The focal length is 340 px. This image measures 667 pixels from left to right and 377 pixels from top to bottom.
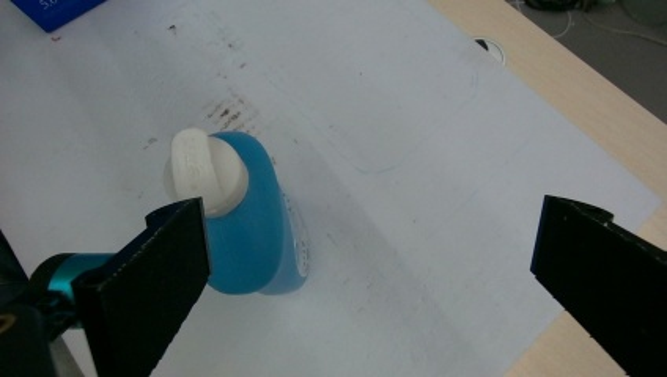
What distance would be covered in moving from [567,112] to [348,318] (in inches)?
12.25

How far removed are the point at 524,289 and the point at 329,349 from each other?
0.594 ft

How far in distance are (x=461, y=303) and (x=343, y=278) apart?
106 mm

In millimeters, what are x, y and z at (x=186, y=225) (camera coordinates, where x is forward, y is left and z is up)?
(83, 36, -9)

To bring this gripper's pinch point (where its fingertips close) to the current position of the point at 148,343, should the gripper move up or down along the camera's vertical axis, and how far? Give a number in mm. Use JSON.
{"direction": "down", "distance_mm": 25}

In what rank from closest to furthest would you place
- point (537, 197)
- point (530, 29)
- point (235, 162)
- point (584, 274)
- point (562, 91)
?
1. point (584, 274)
2. point (235, 162)
3. point (537, 197)
4. point (562, 91)
5. point (530, 29)

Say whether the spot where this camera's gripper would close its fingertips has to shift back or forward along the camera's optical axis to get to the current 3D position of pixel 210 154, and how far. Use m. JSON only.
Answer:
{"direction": "forward", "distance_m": 0.023}

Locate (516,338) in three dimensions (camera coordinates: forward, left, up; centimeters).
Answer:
(29.2, -15.8, -13.0)

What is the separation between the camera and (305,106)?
36.2cm

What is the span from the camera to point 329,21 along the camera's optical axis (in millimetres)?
394

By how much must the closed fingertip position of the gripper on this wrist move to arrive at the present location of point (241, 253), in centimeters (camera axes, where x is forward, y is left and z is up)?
(4.5, 5.1, -2.4)

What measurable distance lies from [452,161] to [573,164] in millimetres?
120

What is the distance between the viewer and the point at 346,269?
31.2 cm

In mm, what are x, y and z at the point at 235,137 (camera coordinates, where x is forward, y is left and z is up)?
(172, 49, 25)

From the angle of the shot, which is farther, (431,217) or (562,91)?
(562,91)

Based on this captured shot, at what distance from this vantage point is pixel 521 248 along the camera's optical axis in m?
0.314

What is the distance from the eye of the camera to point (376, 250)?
0.317 metres

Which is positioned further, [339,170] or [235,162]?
[339,170]

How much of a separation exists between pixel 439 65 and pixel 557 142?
0.475 ft

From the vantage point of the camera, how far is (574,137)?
0.345m

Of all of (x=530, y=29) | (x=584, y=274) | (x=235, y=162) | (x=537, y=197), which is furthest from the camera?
(x=530, y=29)

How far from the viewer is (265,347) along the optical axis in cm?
29.4

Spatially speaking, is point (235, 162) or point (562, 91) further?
point (562, 91)

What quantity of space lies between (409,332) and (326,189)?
14.9 cm

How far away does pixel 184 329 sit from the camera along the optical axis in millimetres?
299

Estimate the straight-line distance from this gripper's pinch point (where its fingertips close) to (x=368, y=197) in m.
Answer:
0.221

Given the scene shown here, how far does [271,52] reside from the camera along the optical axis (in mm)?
383
